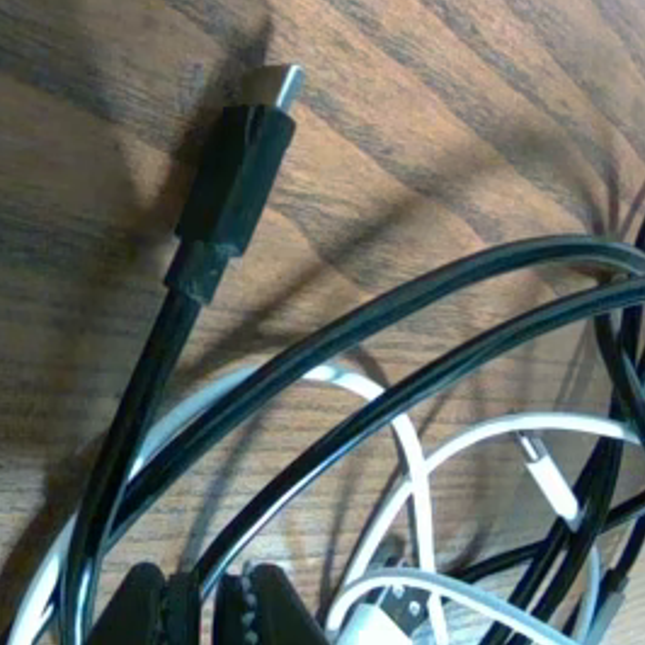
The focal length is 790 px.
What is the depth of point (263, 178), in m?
0.102
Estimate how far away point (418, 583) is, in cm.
16.6
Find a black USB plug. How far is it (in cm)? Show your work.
Pixel: (255, 127)
Edge pixels: (187, 297), (277, 67)
Size in the image = √((277 - 187)² + (297 - 67)²) = 247 px
Actual size ≈ 3.2 cm
Depth = focal length · actual size / size in the image = 790 · 3.2 / 247 = 10.2 cm
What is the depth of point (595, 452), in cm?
20.2
